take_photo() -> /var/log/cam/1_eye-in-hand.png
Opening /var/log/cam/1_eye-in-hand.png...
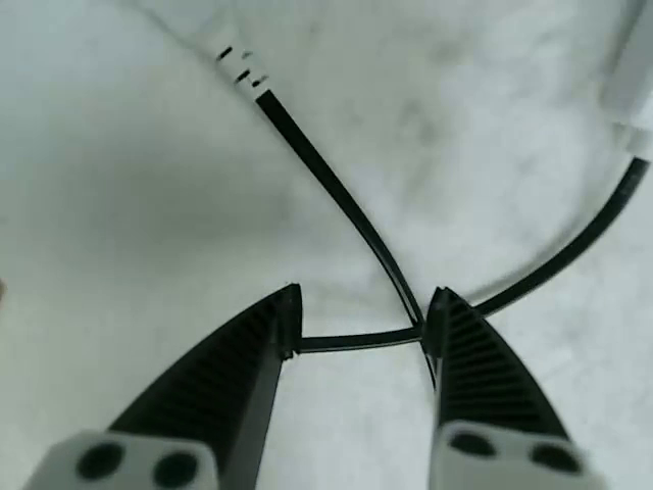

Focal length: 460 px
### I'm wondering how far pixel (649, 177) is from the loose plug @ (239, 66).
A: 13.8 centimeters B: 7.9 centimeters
A: 13.8 centimeters

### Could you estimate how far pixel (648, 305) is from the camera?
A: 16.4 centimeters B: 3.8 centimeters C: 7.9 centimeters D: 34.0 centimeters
A: 16.4 centimeters

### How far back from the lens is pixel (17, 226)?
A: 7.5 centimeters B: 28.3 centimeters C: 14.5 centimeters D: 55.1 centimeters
C: 14.5 centimeters

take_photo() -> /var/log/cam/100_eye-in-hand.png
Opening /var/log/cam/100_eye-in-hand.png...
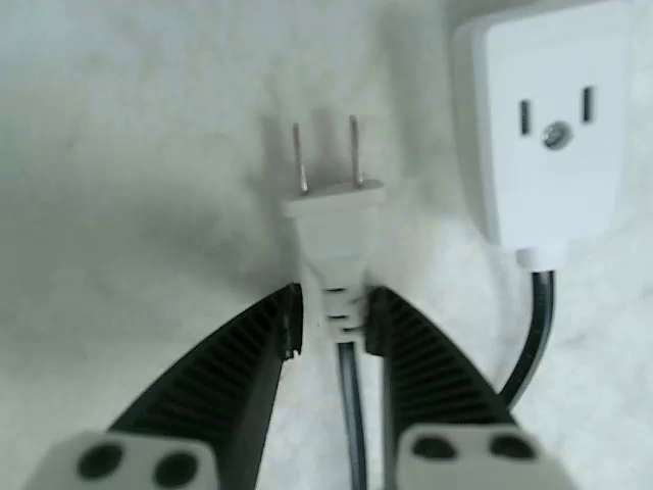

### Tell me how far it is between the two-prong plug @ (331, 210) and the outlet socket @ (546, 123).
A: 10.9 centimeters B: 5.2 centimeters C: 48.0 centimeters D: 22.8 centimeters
B: 5.2 centimeters

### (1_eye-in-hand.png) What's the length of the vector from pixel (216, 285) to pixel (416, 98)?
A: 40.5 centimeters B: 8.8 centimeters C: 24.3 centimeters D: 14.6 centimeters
B: 8.8 centimeters

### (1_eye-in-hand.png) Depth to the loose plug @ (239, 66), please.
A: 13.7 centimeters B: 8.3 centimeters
A: 13.7 centimeters

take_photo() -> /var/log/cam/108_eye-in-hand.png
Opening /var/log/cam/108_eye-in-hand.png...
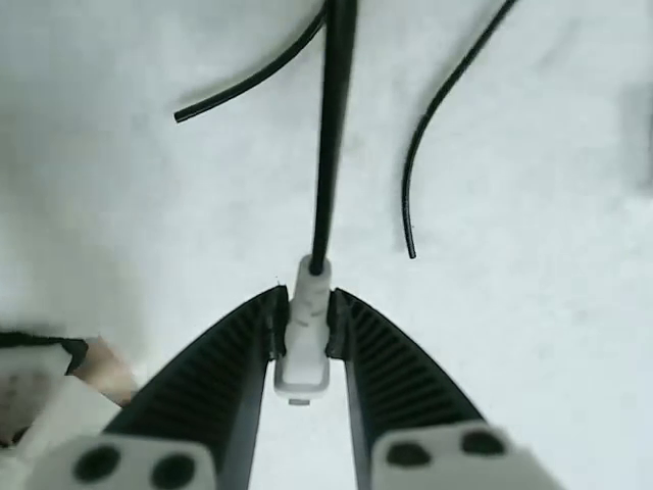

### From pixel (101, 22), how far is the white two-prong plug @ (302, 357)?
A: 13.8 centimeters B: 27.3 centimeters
A: 13.8 centimeters

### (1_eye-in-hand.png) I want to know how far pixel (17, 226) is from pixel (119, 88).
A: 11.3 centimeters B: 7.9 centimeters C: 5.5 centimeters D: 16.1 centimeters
C: 5.5 centimeters

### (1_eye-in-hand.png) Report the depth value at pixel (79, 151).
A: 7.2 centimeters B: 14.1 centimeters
B: 14.1 centimeters

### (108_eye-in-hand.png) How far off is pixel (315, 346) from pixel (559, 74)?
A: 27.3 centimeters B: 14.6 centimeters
B: 14.6 centimeters

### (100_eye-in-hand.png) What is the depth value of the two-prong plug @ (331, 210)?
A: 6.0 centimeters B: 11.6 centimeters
B: 11.6 centimeters

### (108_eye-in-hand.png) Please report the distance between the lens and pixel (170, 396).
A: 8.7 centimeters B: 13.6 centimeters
A: 8.7 centimeters

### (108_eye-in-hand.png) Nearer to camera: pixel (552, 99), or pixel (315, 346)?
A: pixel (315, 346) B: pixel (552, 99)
A: pixel (315, 346)

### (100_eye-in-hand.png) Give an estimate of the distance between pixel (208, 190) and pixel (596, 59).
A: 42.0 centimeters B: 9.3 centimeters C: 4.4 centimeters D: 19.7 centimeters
B: 9.3 centimeters

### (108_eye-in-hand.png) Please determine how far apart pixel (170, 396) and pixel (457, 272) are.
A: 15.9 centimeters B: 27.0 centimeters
A: 15.9 centimeters

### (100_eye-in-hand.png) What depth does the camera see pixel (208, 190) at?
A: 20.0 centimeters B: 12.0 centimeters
B: 12.0 centimeters

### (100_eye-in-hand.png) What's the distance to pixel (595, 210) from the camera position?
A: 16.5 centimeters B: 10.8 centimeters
B: 10.8 centimeters

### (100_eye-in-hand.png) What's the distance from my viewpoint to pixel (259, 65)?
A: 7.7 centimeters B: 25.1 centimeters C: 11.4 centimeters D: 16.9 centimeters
C: 11.4 centimeters

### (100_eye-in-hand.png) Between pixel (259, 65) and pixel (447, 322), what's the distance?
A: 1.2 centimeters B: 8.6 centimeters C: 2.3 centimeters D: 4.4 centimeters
B: 8.6 centimeters

